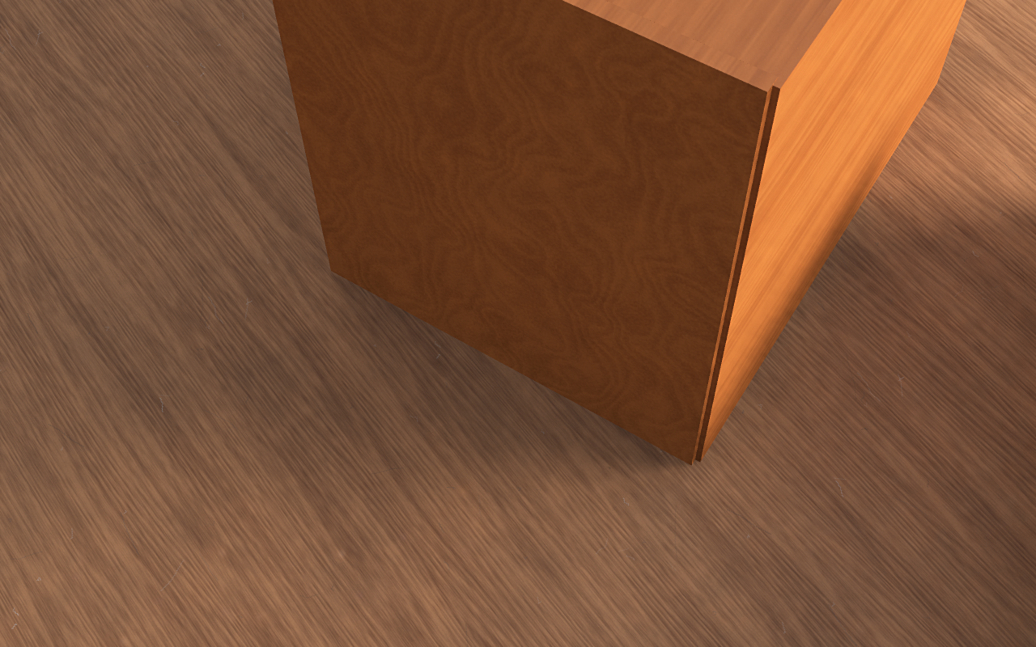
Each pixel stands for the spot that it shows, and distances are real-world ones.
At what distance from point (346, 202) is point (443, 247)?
0.230ft

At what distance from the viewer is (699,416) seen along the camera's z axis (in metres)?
0.82

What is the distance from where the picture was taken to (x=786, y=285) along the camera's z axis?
845 mm

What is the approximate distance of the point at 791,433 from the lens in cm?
88.0

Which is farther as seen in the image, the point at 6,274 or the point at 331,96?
the point at 6,274

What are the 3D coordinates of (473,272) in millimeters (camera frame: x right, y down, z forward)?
(-26, -29, 839)

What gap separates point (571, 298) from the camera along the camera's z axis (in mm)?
798

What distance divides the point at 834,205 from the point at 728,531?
0.668 feet

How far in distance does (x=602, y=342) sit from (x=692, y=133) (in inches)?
8.28

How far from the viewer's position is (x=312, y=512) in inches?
33.72

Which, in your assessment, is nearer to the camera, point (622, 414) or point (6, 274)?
point (622, 414)

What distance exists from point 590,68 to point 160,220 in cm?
43.4

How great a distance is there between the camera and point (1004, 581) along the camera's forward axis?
829 millimetres

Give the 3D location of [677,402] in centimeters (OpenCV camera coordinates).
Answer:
(9.0, 4.5, 82.0)

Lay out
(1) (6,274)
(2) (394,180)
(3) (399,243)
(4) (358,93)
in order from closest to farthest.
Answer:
(4) (358,93) → (2) (394,180) → (3) (399,243) → (1) (6,274)

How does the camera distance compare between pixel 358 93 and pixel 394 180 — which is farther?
pixel 394 180

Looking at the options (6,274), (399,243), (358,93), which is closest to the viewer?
(358,93)

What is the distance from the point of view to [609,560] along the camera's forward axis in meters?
0.84

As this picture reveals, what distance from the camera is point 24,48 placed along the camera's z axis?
3.455 ft

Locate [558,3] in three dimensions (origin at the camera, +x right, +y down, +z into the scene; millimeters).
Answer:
(17, -135, 613)

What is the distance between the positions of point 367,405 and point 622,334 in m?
0.18

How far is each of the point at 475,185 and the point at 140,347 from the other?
0.919 feet

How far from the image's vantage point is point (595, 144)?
2.216ft
